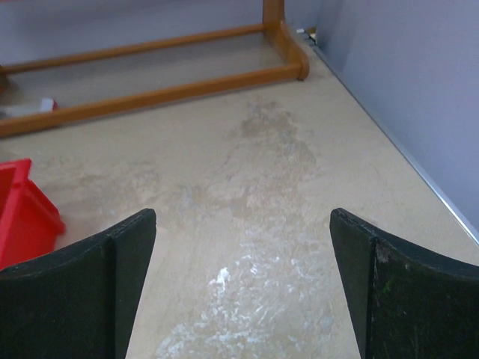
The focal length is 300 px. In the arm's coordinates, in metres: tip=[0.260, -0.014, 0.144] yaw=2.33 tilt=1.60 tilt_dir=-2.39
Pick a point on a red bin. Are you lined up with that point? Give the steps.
Red bin: pixel (32, 224)
Where the gripper would land, going straight down: (250, 304)
Error right in the picture ≈ -0.189 m
Error up in the picture ≈ 0.054 m
Picture right, in the arm's axes = (cos(yaw), sin(yaw)) = (cos(2.33), sin(2.33)) = (-0.688, 0.725)
Picture up, in the arm's axes = (-sin(yaw), cos(yaw)) = (-0.725, -0.688)
Move = error right * picture right + error up * picture up = -0.189 * (-0.688, 0.725) + 0.054 * (-0.725, -0.688) = (0.091, -0.174) m
Goal = tip + move = (0.260, -0.014) + (0.091, -0.174) = (0.351, -0.188) m
Distance to move = sqrt(0.091^2 + (-0.174)^2) = 0.196 m
Lined up (within 0.02 m)? 0.196 >= 0.02, so no
